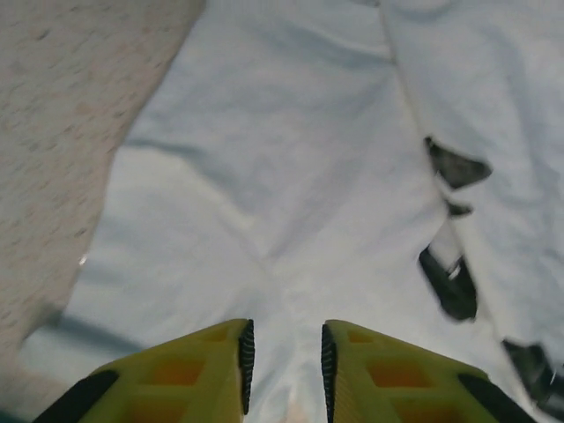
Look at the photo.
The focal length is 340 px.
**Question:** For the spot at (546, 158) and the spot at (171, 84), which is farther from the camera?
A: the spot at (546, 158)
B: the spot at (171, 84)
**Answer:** A: the spot at (546, 158)

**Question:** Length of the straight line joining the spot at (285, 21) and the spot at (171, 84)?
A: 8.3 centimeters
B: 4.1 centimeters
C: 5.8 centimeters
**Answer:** A: 8.3 centimeters

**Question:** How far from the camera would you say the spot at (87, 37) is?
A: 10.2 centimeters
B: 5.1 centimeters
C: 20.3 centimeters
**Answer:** C: 20.3 centimeters

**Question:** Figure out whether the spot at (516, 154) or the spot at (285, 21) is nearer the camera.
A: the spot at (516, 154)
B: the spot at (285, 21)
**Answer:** B: the spot at (285, 21)

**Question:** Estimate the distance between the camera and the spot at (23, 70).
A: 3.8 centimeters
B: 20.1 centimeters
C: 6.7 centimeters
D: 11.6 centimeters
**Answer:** B: 20.1 centimeters

